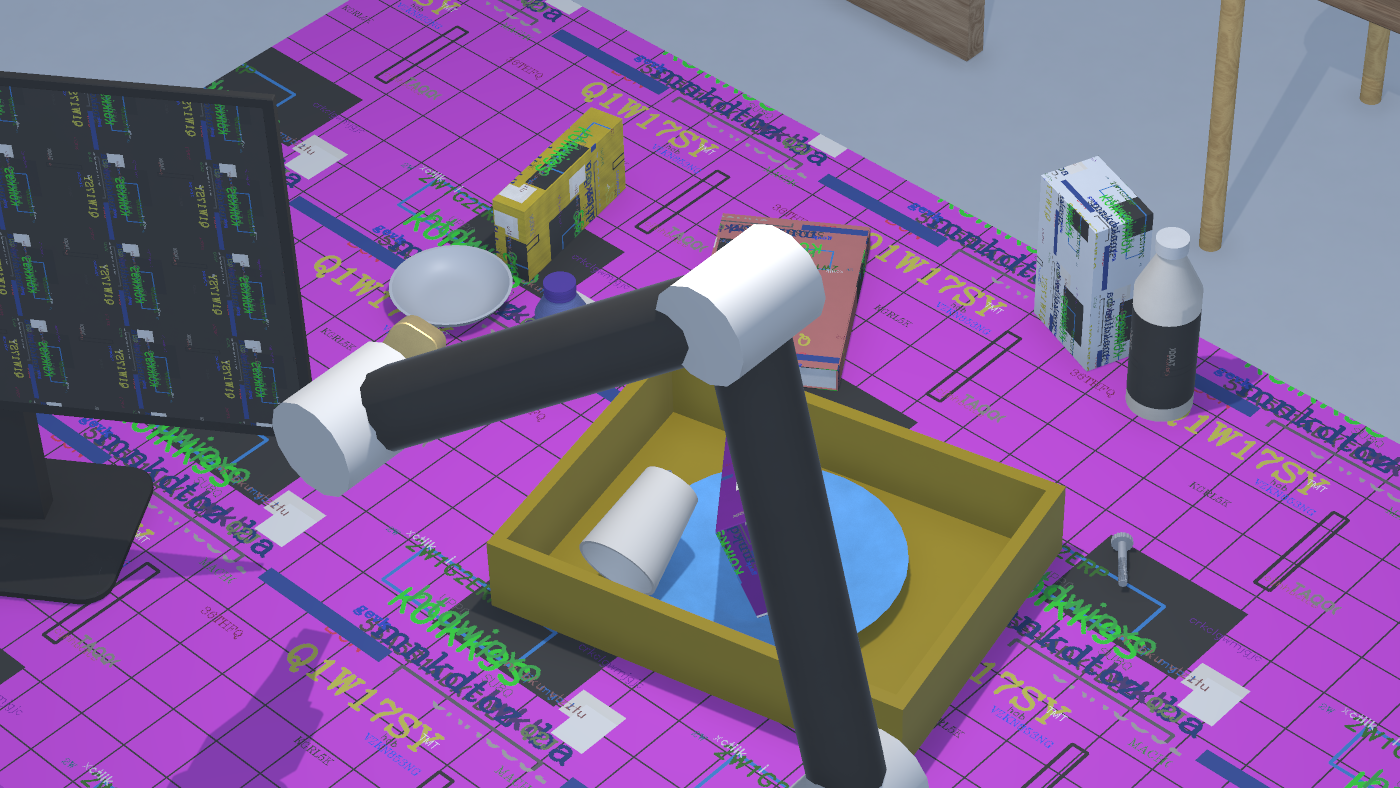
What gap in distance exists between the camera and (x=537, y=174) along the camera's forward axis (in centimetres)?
335.4

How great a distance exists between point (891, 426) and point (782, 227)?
35.5 cm

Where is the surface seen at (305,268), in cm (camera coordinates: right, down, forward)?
(-38.0, -12.1, 339.4)

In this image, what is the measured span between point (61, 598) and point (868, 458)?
2.350 feet

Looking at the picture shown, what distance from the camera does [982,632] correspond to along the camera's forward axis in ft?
9.713

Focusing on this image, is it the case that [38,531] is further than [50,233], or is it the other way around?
[38,531]

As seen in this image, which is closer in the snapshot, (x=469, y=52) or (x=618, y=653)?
(x=618, y=653)

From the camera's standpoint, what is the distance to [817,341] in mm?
3258

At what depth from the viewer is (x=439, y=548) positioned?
3102 millimetres

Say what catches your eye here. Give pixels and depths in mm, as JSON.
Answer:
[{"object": "bottle", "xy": [1165, 331], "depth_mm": 3131}, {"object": "box", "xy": [559, 193], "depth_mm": 3360}]

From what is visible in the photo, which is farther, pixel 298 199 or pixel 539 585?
pixel 298 199

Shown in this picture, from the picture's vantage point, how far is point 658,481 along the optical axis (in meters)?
3.011

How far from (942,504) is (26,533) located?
0.809 metres

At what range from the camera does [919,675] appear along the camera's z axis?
2.871m

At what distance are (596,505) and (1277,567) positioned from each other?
60.0 centimetres

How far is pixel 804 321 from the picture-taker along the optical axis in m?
2.499

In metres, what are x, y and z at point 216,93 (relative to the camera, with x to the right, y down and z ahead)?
(-0.378, -0.235, 2.758)

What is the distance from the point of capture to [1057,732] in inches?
115.02
